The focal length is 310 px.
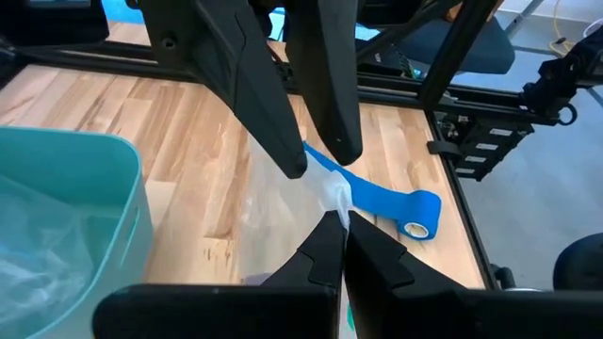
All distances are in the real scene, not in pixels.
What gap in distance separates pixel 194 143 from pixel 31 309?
272 mm

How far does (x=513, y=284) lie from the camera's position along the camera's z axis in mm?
1073

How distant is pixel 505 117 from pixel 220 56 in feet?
2.142

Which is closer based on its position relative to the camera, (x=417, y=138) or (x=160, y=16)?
(x=160, y=16)

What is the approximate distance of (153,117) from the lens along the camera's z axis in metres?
0.494

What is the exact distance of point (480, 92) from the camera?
0.617 m

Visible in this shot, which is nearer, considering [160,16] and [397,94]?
[160,16]

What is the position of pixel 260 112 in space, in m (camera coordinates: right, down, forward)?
(-0.014, -0.019, 0.095)

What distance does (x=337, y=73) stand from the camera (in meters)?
0.101

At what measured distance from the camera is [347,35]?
0.342 feet

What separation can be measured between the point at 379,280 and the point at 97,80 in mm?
630

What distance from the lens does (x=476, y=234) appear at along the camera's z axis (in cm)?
43.1

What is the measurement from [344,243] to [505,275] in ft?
4.195

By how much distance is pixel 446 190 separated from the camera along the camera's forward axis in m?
0.475

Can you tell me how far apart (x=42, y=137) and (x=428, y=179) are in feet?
1.625

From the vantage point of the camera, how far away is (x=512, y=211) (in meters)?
1.346

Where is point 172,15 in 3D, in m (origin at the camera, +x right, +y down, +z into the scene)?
(-0.045, -0.054, 0.104)

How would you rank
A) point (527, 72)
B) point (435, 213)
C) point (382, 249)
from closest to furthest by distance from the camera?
point (382, 249)
point (435, 213)
point (527, 72)

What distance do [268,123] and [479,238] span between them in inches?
17.12

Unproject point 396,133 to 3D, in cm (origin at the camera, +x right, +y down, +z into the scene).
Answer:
(16.4, -7.0, 54.5)

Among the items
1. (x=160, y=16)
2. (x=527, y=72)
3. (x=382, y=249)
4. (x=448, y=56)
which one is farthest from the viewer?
(x=527, y=72)

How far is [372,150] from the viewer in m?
0.512

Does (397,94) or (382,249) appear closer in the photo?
(382,249)
